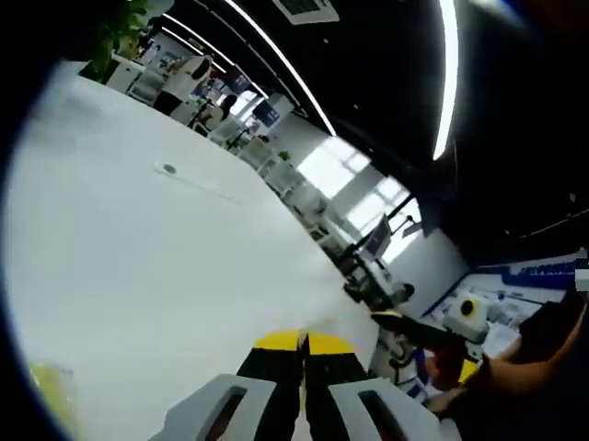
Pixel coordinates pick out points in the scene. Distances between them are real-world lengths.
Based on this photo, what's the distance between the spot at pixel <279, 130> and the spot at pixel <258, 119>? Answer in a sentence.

It comes to 3.08 m.

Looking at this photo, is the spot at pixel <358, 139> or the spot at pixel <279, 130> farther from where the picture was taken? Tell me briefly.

The spot at pixel <279, 130>.

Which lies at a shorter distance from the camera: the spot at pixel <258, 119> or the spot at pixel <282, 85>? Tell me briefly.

The spot at pixel <258, 119>.

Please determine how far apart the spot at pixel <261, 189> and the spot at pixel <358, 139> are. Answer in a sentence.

I get 4.56 m.

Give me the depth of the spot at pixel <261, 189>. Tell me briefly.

Looks like 0.92 m.

